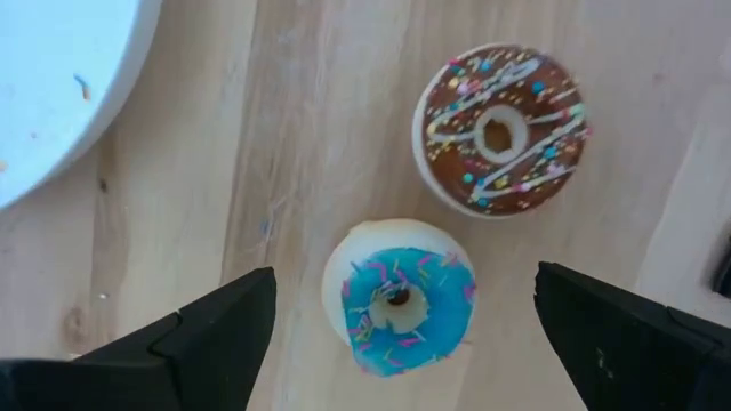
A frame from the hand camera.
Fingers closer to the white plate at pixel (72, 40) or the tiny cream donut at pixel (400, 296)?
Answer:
The tiny cream donut.
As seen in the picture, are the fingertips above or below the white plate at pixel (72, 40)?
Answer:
Below.
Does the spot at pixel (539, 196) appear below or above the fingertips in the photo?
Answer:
Above.
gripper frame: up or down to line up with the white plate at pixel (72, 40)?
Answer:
Up.
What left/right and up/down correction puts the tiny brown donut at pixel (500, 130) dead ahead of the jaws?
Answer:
Right: 2.6 cm, up: 4.1 cm.
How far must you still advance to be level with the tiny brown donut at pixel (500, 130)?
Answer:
Around 0.6 cm.
